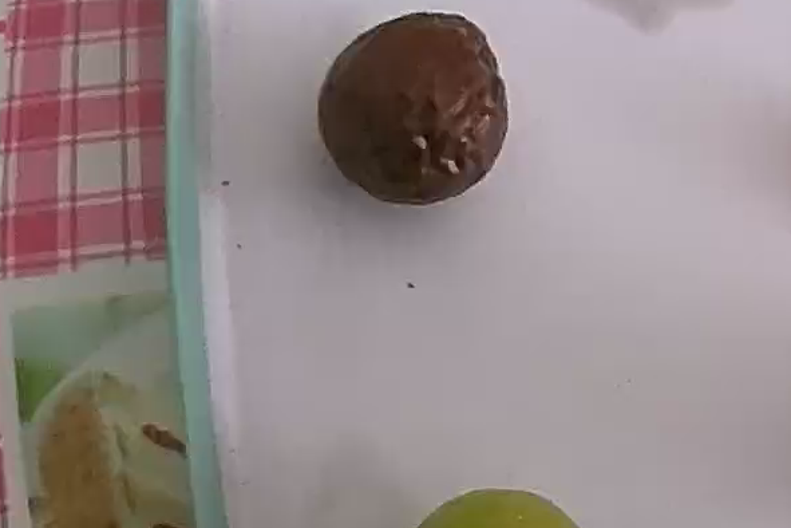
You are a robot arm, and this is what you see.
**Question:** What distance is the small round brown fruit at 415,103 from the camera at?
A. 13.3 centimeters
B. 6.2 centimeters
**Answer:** A.

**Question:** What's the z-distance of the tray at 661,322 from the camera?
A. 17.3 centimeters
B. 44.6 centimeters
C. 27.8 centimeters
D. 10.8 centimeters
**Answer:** A.

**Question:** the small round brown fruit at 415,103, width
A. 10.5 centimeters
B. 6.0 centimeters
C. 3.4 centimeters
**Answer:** C.

